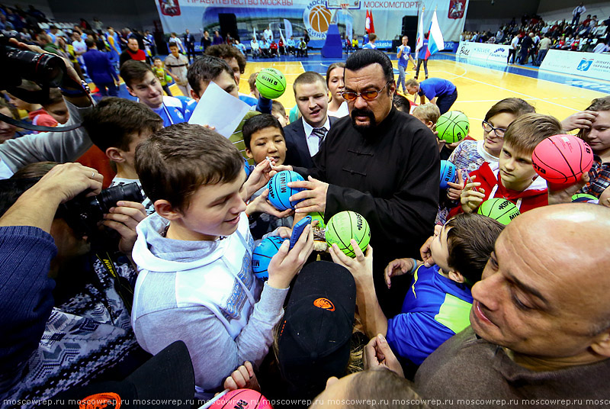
1. What's the camera's distance to the blue mini basketball at pixel (x=265, y=256) (centimeters)?
approx. 81.4 centimetres
2. Compute the norm of the vector from the black baseball cap at pixel (x=317, y=328) to the camera lens at pixel (x=36, y=66). (in centimeters)
approx. 88.4 centimetres
3. Please determine whether the camera lens at pixel (x=36, y=66) is closer to the camera than the black baseball cap at pixel (x=317, y=328).
no
4. Depth estimate for the black camera at pixel (x=97, y=207), please. (in centimeters)
approx. 68.3 centimetres
5. what depth is the spot at pixel (x=202, y=249) at
(in centimeters)
approx. 67.4 centimetres
